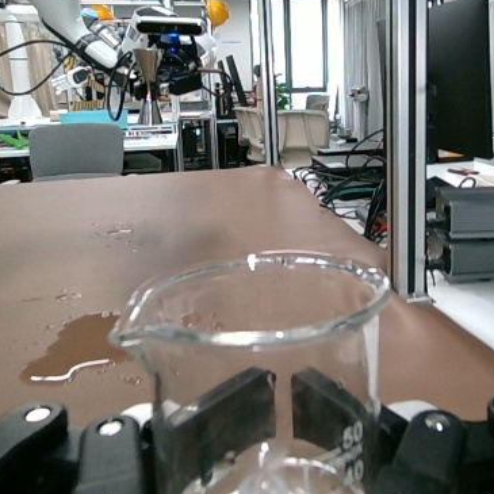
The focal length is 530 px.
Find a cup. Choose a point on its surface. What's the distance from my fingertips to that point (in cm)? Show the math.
Where the fingertips would meet: pixel (287, 370), depth ~ 16.4 cm
Cup: pixel (257, 345), depth ~ 9.3 cm
Ahead = object depth - fingertip depth = 9.3 - 16.4 = -7.1 cm
Right of the fingertips ~ -0.1 cm
Down from the fingertips ~ -3.0 cm
Straight-line distance = sqrt(ahead**2 + right**2 + down**2) = sqrt((-7.1)**2 + (-0.1)**2 + (-3.0)**2) = 7.7 cm
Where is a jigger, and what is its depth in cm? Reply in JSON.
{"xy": [149, 58], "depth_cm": 83.6}
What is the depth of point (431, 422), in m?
0.109
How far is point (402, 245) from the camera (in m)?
0.682
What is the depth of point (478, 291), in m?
0.742
